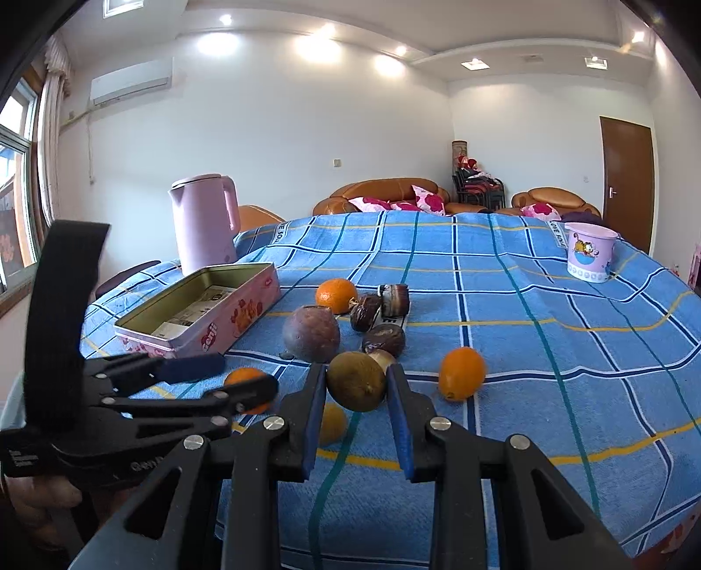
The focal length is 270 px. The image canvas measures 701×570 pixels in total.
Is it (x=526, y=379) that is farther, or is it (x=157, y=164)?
(x=157, y=164)

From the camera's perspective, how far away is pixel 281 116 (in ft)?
6.988

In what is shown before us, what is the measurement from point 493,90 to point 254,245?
468.8 cm

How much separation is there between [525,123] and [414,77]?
71.81 inches

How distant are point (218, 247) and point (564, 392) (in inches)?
24.01

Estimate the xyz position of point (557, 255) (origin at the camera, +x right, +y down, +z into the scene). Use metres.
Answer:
(0.380, -0.086, 0.390)

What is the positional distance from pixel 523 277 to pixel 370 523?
34.8 centimetres

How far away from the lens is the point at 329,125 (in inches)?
97.26

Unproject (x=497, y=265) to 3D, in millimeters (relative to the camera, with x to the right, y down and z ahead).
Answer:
(230, -57, 383)

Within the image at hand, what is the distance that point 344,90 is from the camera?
2.417 meters

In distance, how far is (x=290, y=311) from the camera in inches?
12.53

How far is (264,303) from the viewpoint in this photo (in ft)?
1.074

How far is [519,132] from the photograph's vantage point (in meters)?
2.909

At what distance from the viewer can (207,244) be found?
49.8cm

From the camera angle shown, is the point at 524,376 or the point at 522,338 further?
the point at 522,338

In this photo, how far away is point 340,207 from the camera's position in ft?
8.206

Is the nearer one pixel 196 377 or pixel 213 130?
pixel 196 377

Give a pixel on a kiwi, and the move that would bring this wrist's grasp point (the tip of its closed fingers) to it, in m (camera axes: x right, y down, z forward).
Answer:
(355, 380), offset (0.000, -0.003, -0.019)
